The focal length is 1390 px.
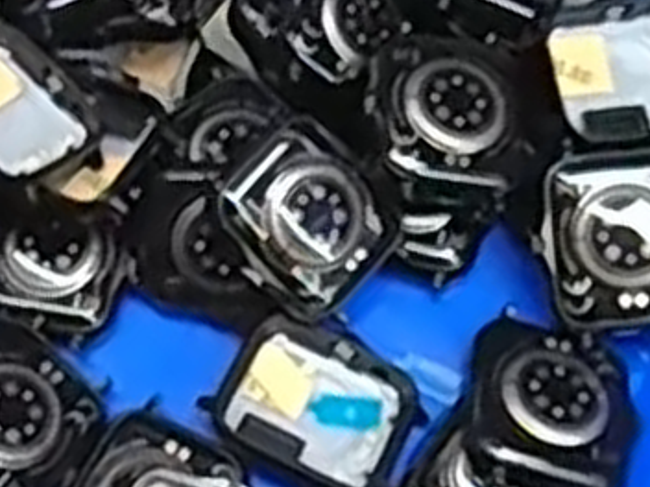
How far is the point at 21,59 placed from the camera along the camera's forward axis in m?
0.342

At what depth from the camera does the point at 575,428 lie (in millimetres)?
321

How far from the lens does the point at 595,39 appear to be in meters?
0.354

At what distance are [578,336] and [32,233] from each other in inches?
5.30

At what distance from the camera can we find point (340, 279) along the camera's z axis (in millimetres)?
333

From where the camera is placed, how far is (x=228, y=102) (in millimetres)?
352

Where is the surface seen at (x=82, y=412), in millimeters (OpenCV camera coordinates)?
(-57, 40, 324)

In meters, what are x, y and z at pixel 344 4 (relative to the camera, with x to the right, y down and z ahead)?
(0.005, -0.060, 0.349)

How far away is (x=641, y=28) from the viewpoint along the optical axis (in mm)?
356

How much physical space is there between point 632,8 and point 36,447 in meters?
0.182

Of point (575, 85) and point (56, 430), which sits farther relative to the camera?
point (575, 85)

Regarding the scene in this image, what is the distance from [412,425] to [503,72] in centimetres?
8.8

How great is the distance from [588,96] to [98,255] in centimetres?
12.7

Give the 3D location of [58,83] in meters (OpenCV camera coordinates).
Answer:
(-0.067, -0.040, 0.344)

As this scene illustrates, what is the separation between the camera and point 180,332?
35.2cm

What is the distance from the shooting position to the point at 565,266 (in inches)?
13.17

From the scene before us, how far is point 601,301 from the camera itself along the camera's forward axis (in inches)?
13.08

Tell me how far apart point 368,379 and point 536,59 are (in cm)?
8.9

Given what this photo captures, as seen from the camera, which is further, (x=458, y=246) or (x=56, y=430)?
(x=458, y=246)

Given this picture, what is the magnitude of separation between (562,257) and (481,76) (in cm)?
4.8
